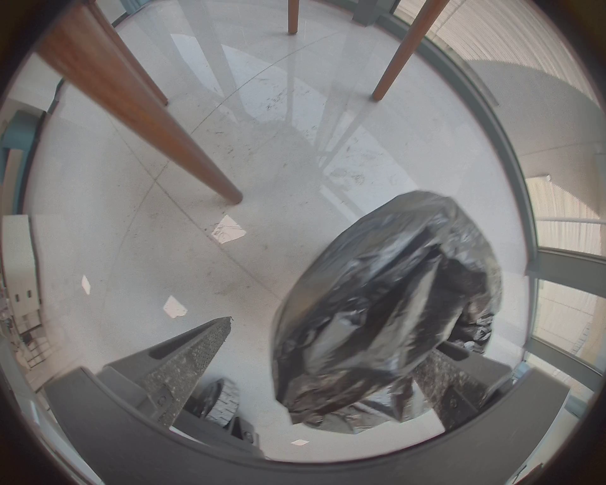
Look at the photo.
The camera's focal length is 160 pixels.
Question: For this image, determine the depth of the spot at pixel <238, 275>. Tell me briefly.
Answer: 32.5 centimetres or so.

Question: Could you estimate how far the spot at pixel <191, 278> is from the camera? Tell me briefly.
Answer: Estimated at 31.6 centimetres.

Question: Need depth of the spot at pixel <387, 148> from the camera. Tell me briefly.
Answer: 31.4 centimetres.

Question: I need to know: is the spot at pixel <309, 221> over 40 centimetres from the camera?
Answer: no

